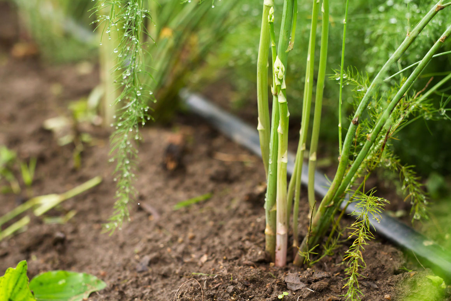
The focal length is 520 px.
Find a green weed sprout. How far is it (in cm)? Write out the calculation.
Location: (28, 171)
Endpoints: (27, 186), (30, 159)
Size in the image = √((30 - 27)² + (186 - 159)²) = 27 px
True size ≈ 4.0 cm
Distance = focal length · true size / size in the image = 520 · 4.0 / 27 = 77.0 cm
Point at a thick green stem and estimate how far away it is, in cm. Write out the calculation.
Location: (272, 155)
Endpoints: (272, 7), (272, 258)
Size in the image = 258 - 7 = 251 px
True size ≈ 23.8 cm
Distance = focal length · true size / size in the image = 520 · 23.8 / 251 = 49.3 cm
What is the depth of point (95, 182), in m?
0.715
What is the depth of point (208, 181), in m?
0.695
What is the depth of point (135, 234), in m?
0.606
